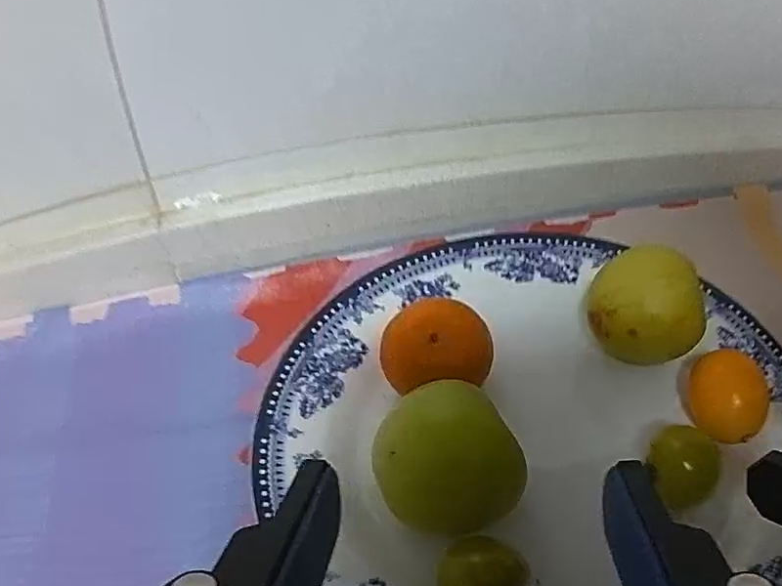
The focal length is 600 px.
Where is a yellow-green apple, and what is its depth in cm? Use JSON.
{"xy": [644, 301], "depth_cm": 21.8}
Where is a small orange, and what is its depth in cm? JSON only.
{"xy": [723, 394], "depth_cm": 20.3}
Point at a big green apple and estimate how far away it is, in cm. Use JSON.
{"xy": [449, 457], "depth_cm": 16.8}
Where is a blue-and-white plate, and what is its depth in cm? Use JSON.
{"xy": [303, 398], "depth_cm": 21.8}
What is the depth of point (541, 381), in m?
0.237
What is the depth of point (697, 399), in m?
0.209
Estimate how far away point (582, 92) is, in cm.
27.3
